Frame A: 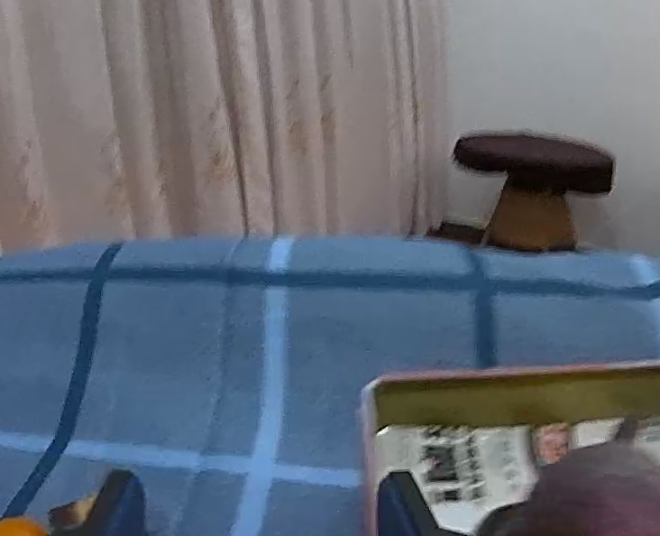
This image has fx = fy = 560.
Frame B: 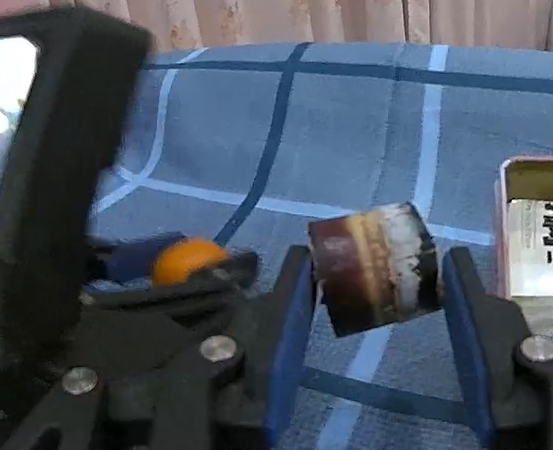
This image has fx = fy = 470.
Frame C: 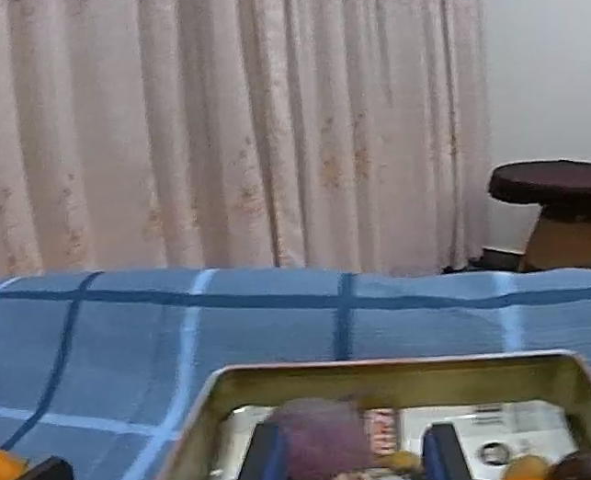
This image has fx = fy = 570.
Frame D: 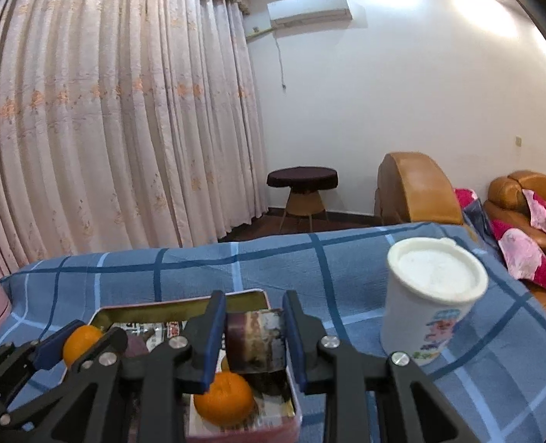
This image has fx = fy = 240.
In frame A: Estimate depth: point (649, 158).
2.10 meters or so.
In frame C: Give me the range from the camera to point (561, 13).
It's roughly 2.14 meters from the lens.
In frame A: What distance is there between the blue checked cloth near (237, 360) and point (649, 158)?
About 2.40 meters.
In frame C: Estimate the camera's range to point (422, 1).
About 2.05 meters.
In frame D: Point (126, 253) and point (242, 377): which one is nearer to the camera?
I'd say point (242, 377).
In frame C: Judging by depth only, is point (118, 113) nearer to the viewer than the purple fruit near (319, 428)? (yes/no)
No
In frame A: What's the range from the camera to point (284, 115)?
It's 1.58 meters away.
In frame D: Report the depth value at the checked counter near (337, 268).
The depth is 0.27 meters.
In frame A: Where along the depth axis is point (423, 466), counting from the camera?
Estimated at 0.22 meters.
